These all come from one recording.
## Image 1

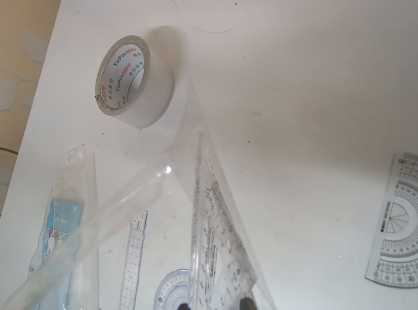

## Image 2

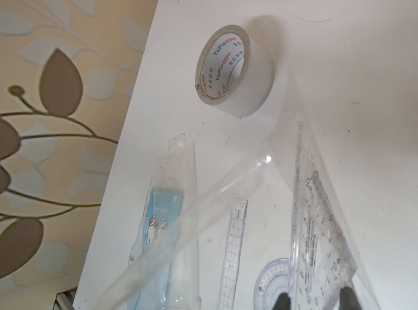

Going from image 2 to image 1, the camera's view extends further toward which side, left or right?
right

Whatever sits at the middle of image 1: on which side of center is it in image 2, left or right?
right

